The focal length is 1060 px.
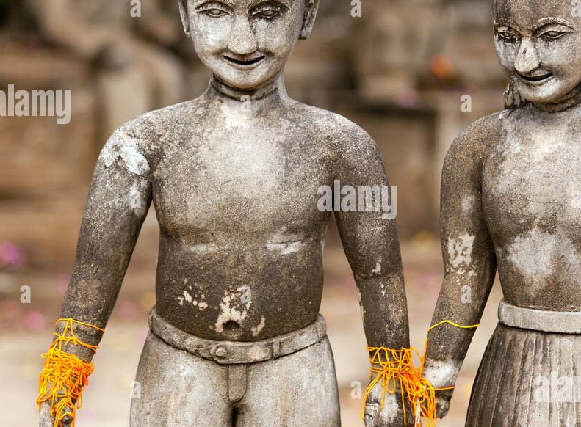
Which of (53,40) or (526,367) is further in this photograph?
(53,40)

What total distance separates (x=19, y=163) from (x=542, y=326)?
6850 millimetres

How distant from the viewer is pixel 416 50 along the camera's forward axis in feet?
35.1

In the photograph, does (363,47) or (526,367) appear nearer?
(526,367)

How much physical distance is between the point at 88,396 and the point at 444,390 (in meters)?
3.82

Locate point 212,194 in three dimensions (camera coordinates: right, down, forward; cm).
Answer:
(-23, -6, 318)

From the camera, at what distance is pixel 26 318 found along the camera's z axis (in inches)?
327

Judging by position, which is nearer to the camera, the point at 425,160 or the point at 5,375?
the point at 5,375

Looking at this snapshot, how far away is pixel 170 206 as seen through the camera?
127 inches

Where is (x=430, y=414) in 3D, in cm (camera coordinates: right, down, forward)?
(44, 63, 330)

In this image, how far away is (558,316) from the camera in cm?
313

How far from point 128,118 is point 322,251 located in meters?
6.24

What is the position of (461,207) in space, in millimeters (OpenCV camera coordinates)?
(539, -20, 3312)

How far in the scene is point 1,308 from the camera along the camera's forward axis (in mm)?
8482

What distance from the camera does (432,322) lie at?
336 centimetres

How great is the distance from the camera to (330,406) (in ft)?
10.8

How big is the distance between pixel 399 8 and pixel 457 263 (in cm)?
753

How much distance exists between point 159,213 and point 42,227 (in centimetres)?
627

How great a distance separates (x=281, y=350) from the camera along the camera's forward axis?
10.7 feet

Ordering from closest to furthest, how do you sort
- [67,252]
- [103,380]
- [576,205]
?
[576,205], [103,380], [67,252]

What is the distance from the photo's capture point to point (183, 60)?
35.3 feet

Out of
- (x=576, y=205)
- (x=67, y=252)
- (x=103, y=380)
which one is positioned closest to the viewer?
(x=576, y=205)

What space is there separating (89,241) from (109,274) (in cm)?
12
